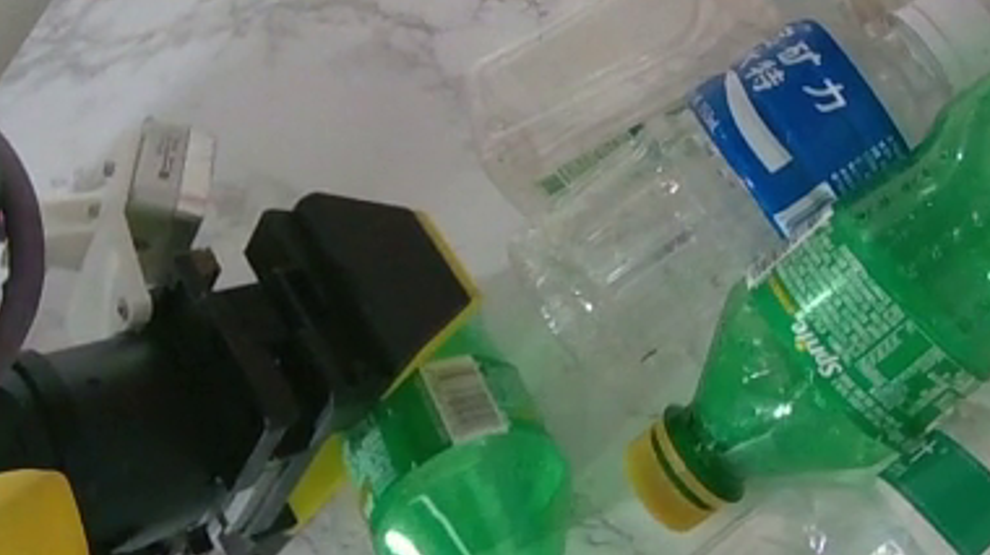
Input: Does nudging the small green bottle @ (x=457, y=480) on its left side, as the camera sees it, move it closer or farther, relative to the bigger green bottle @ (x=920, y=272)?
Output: closer
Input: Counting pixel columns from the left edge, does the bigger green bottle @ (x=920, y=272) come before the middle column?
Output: no
